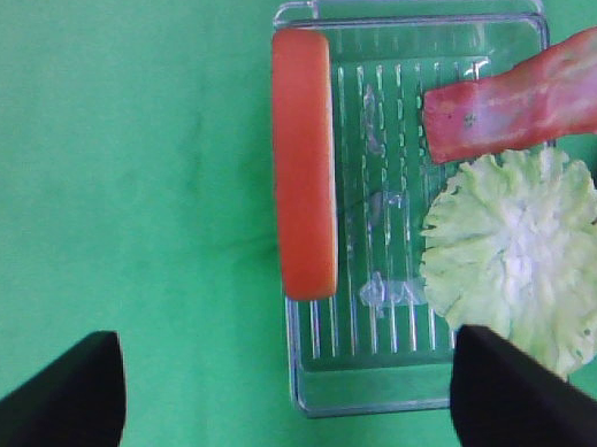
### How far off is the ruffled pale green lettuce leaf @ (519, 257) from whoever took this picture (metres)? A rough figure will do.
0.30 m

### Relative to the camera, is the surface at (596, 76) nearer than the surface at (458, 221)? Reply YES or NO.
YES

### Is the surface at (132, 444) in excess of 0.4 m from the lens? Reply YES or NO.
NO

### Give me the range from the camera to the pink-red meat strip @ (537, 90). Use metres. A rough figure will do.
0.29 m

